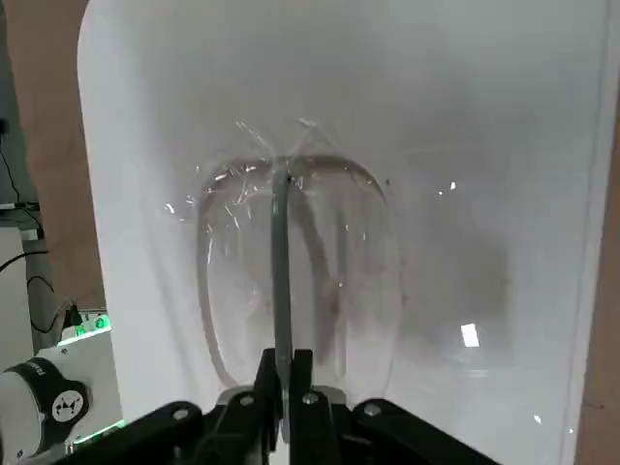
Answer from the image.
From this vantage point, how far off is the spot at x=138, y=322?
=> 19 cm
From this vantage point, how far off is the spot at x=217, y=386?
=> 19 cm
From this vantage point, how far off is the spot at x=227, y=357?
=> 18 cm
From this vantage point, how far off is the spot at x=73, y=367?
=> 51 cm
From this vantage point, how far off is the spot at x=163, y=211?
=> 17 cm
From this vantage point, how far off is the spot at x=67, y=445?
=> 49 cm
